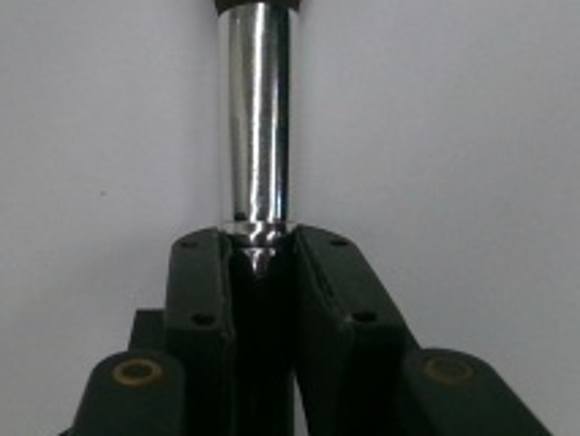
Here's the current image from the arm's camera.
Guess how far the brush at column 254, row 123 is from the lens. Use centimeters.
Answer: Approximately 9.0 centimeters.
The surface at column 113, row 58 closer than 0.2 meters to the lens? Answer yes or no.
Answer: Yes.
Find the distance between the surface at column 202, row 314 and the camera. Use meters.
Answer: Approximately 0.072 meters.
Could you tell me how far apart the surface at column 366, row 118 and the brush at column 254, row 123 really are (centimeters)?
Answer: Approximately 3.3 centimeters.
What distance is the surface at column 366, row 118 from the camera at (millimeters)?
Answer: Approximately 116 millimeters.
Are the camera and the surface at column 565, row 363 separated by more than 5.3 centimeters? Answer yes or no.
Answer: Yes.
